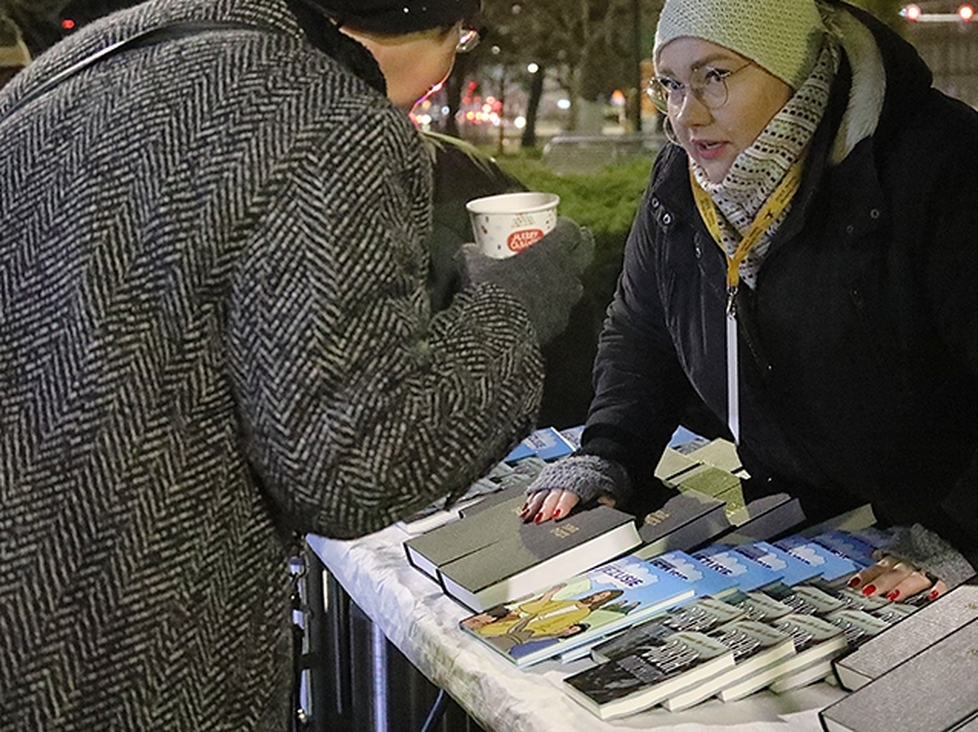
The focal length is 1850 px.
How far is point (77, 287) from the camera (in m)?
1.615
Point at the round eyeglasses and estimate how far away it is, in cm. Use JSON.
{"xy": [697, 86], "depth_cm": 229.4}
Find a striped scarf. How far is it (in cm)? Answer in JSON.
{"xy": [769, 163], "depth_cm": 221.1}
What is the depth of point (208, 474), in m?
1.667
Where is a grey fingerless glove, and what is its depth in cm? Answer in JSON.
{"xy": [538, 275], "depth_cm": 187.5}
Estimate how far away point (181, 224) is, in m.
1.615
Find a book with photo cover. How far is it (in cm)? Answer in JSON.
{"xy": [576, 611], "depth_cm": 199.2}
